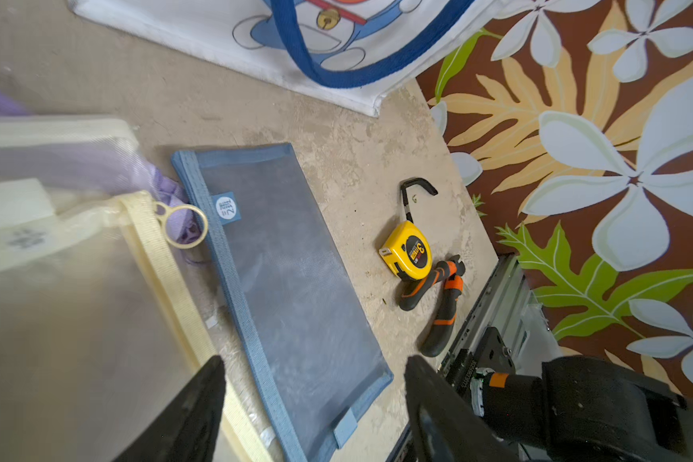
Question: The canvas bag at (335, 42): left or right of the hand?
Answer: right

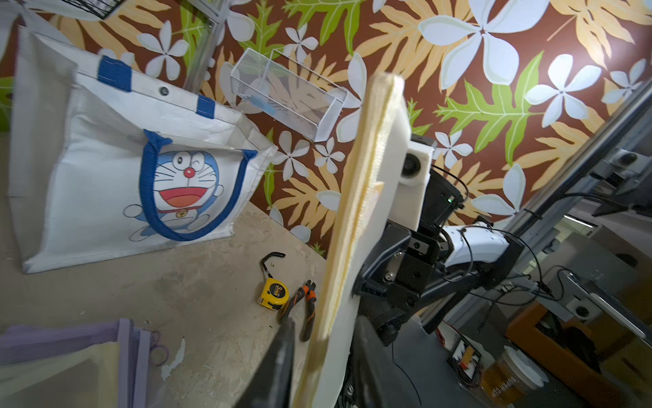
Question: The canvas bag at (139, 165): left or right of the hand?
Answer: left

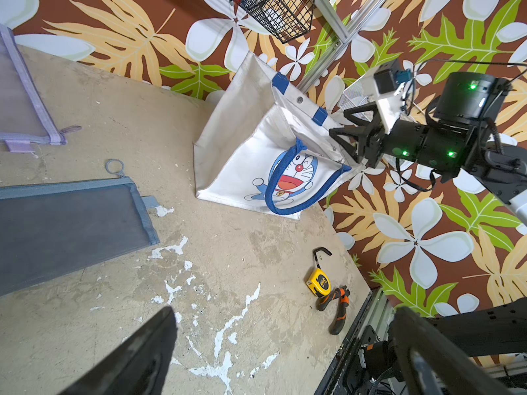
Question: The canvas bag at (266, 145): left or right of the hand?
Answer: left

